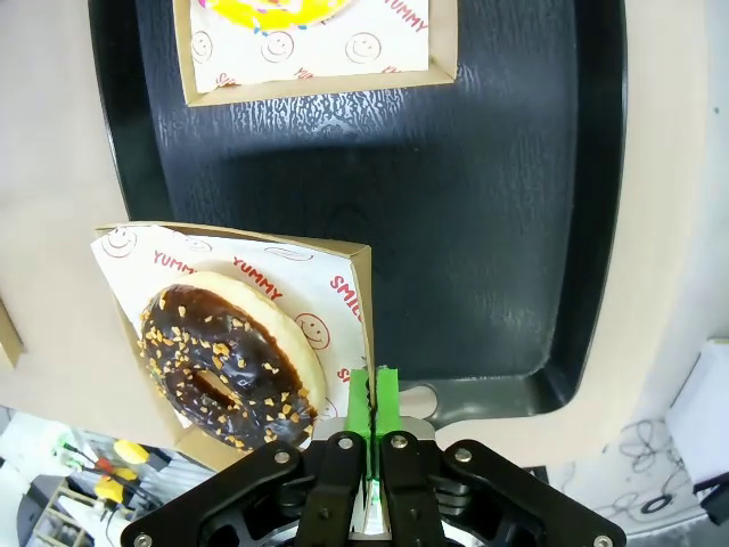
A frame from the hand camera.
Q: Is pixel (501, 531) farther from the camera than the black tray seen at (477, 204)? Return a boolean.
A: False
Q: So is pixel (604, 377) further from the camera than 6 in, would you say? Return a boolean.
A: True
Q: Estimate how far from the lens pixel (657, 388) is. Roughly is fine. Answer in a sentence.
A: It's about 54 in away.
Q: Tell me how far into the scene pixel (501, 299) sits, measured from the camera. Roughly is fine. Answer in a sentence.
A: The depth is 10 in.
Q: Could you check if pixel (646, 80) is closer to the camera than 2.9 in? Return a boolean.
A: False
